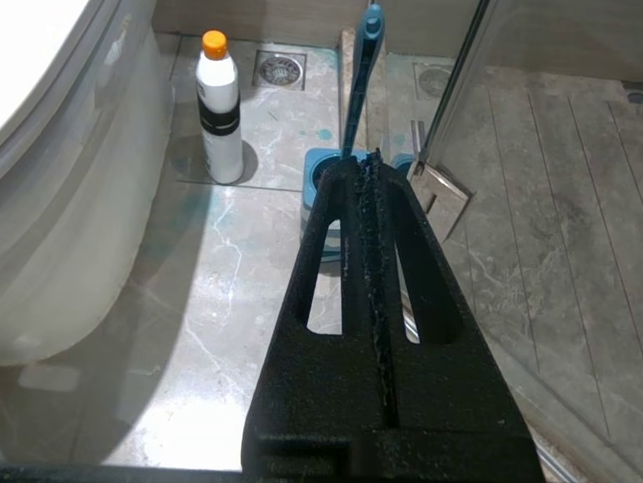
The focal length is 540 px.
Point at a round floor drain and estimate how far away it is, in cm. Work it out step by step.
Position in the image: (279, 69)
Opposite edges: (259, 67), (301, 75)
Size in the image = √((301 − 259)² + (75 − 67)²) = 43 px
True size ≈ 8.4 cm
Distance = focal length × true size / size in the image = 540 × 8.4 / 43 = 105.5 cm
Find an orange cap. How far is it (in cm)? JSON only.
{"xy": [212, 37], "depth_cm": 71.2}
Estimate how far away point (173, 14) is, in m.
1.054
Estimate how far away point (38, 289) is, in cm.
59.7
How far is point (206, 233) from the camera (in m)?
0.853
